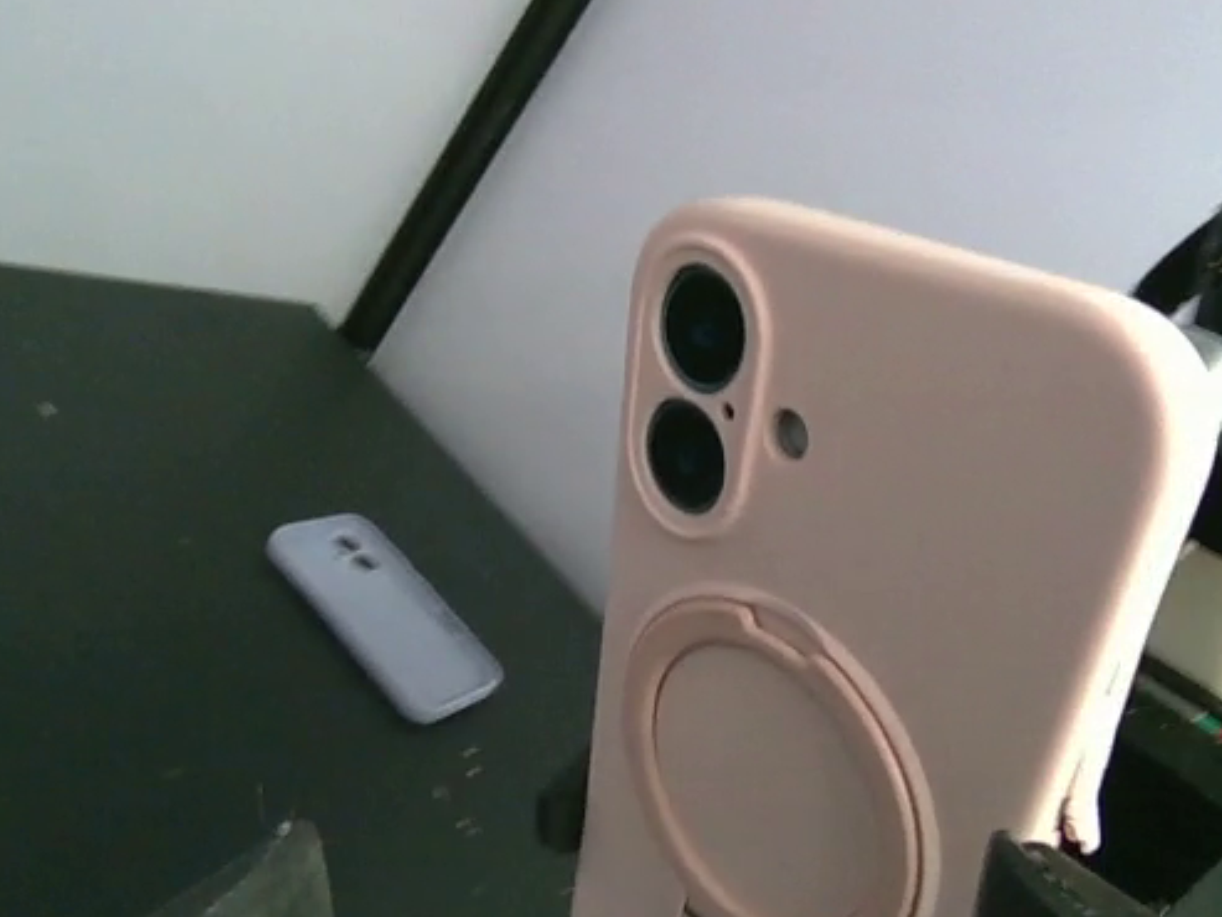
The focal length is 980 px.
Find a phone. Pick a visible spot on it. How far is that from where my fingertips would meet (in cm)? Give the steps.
Where the fingertips would meet: at (654, 893), depth ~ 9.6 cm
Phone: at (918, 462), depth ~ 10.7 cm
Forward = object depth - fingertip depth = 10.7 - 9.6 = 1.1 cm
Right of the fingertips ~ 2.9 cm
Down from the fingertips ~ -4.3 cm
Total distance = sqrt(forward**2 + right**2 + down**2) = sqrt(1.1**2 + 2.9**2 + (-4.3)**2) = 5.3 cm
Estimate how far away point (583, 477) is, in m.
0.82
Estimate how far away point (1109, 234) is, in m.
0.62
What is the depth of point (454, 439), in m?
0.88
